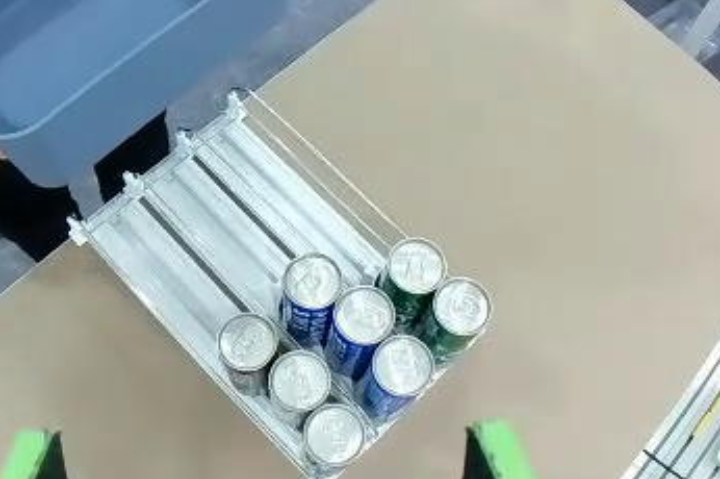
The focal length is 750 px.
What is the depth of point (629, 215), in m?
0.81
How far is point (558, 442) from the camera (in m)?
0.71
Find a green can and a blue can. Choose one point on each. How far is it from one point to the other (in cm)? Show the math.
Green can: pixel (415, 267), depth: about 63.6 cm
Blue can: pixel (363, 313), depth: about 61.9 cm
Difference across the image: about 6.0 cm
Depth difference = 63.6 - 61.9 = 1.7 cm
Total distance = sqrt(difference across the image^2 + depth difference^2) = sqrt(6.0^2 + 1.7^2) = 6.2 cm
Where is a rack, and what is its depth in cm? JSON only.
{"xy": [202, 236], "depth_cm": 79.4}
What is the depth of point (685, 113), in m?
0.87
